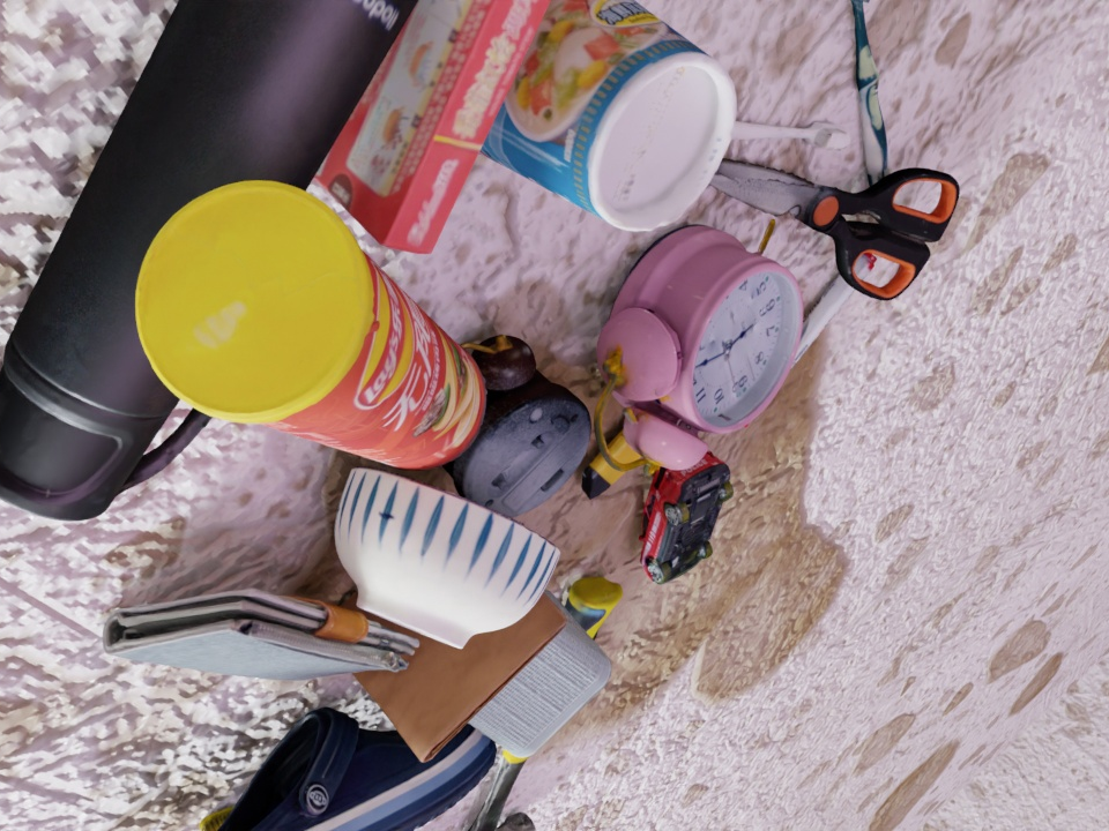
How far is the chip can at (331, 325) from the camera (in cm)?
40.9
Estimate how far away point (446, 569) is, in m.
0.508
